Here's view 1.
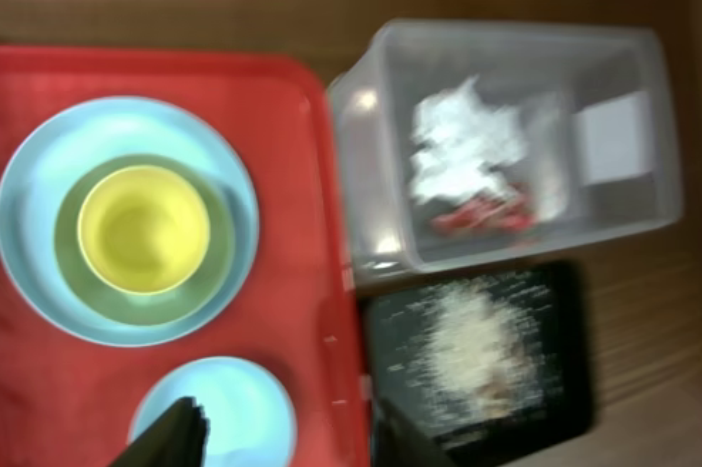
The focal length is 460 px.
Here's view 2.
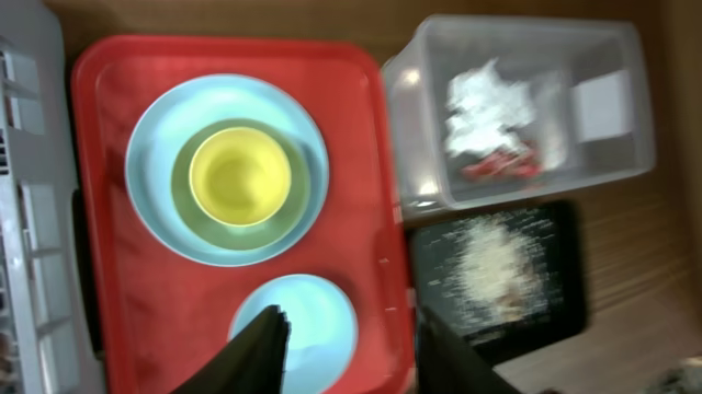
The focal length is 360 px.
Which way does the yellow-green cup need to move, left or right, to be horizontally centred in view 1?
right
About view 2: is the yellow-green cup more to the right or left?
left
